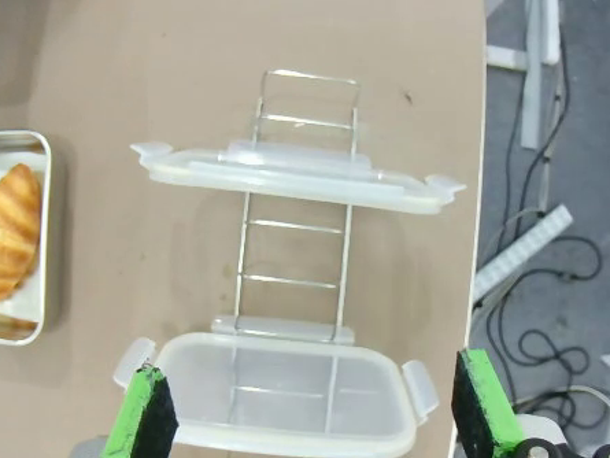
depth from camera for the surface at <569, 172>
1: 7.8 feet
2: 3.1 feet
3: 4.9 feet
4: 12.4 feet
3

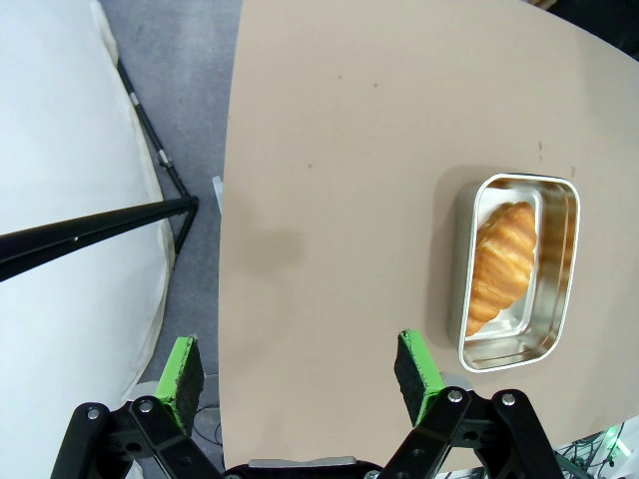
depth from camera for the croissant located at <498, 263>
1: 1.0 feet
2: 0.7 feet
1

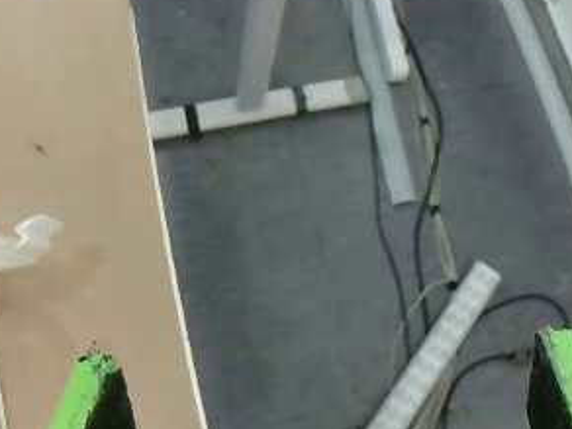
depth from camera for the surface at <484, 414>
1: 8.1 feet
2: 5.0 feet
2

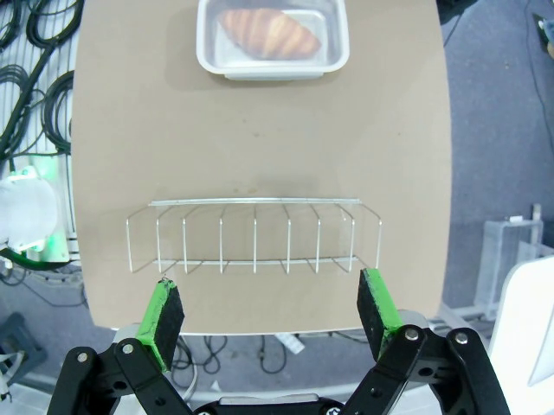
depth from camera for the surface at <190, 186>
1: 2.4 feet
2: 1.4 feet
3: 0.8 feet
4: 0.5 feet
2

